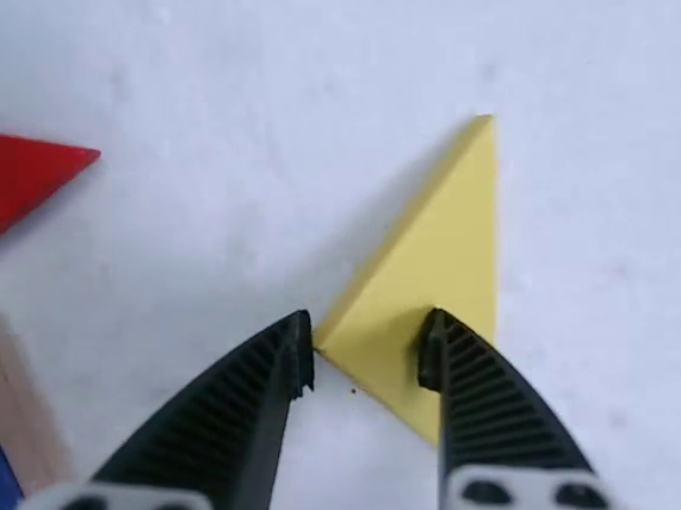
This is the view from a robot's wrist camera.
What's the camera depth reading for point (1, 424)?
5.7 inches
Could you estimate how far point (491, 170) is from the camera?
5.3 inches
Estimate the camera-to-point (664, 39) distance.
5.0 inches
